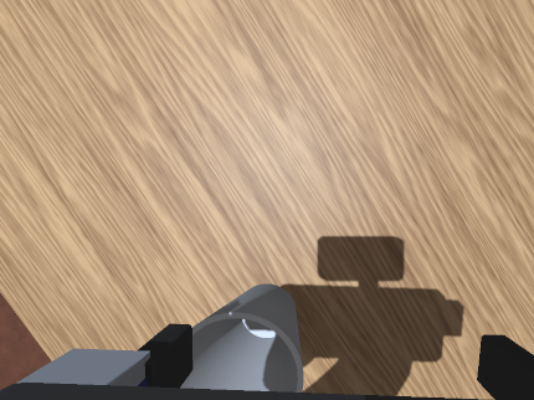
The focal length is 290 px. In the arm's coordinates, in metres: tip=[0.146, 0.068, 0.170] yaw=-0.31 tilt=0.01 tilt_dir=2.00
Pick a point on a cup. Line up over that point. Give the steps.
Cup: at (248, 344)
Spot straight below the gripper: (324, 276)
Offset right in the image ≈ -0.056 m
Offset up in the image ≈ -0.051 m
Image right, in the arm's axes = (cos(yaw), sin(yaw)) = (cos(-0.31), sin(-0.31)) = (0.952, -0.305)
Image up, in the arm's axes = (-sin(yaw), cos(yaw)) = (0.305, 0.952)
Move = offset right × image right + offset up × image up = -0.056 × (0.952, -0.305) + (-0.051) × (0.305, 0.952) = (-0.069, -0.031) m
New position = tip + move = (0.146, 0.068) + (-0.069, -0.031) = (0.077, 0.037) m
Length of the move = √((-0.069)² + (-0.031)²) = 0.076 m
Lined up already (within 0.02 m)? 0.076 ≥ 0.02, so no
